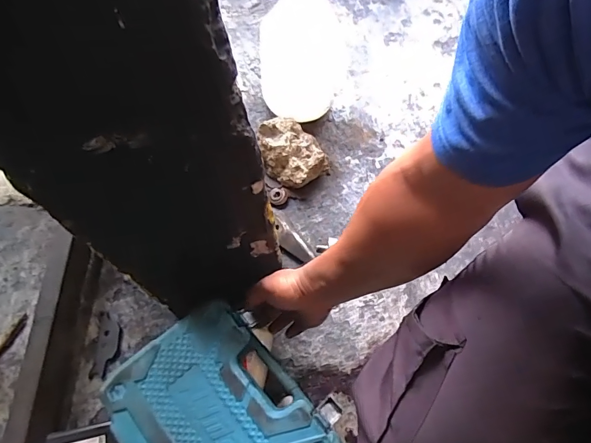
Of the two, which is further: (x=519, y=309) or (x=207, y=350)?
(x=207, y=350)

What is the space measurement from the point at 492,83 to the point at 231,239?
35.6 cm

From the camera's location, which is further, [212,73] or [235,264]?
[235,264]

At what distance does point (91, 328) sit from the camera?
2.207ft

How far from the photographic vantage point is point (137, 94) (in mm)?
291

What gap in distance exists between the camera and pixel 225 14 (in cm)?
99.3

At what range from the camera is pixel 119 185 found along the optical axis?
34.7 cm

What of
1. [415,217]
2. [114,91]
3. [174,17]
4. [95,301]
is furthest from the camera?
[95,301]

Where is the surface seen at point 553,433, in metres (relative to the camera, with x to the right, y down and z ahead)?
(0.201, 0.165, 0.284)

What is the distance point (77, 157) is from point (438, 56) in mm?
888

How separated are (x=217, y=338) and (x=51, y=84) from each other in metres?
0.364

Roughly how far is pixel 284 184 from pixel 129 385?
41.7 cm

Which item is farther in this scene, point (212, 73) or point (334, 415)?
point (334, 415)

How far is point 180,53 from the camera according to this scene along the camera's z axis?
0.912 feet

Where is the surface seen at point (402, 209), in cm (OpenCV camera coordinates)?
(10.1, -1.1, 36.1)

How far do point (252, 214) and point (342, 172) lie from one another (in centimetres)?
36.9

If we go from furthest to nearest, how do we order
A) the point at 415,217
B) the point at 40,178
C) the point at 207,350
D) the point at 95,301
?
the point at 95,301 → the point at 207,350 → the point at 415,217 → the point at 40,178

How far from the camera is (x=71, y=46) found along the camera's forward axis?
0.252 m

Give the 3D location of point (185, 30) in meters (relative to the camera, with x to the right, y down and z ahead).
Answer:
(-0.069, -0.121, 0.264)

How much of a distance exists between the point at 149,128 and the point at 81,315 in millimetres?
486

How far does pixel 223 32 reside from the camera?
0.945 feet

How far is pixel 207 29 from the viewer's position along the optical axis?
0.273 meters

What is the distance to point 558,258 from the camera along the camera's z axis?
0.313 metres
